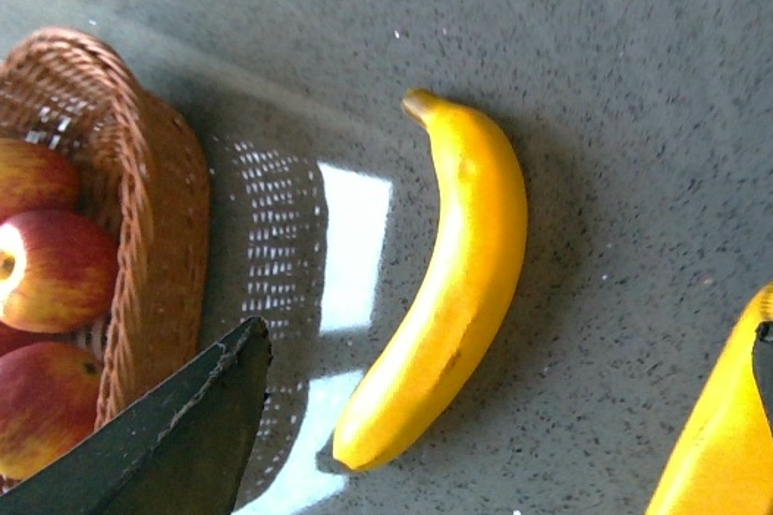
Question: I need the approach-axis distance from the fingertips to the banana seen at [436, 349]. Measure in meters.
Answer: 0.113 meters

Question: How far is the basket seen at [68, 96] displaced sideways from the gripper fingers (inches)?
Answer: Left by 11.3 inches

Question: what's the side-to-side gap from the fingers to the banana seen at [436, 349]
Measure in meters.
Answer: Left by 0.020 meters

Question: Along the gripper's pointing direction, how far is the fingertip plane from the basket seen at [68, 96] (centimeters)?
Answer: 31.2 centimeters

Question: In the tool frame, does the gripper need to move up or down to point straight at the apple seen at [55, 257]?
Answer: Down

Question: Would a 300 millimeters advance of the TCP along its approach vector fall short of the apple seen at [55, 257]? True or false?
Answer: False

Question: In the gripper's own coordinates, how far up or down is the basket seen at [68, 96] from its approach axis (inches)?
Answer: Down by 2.6 inches

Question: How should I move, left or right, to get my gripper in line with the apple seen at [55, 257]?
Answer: Left

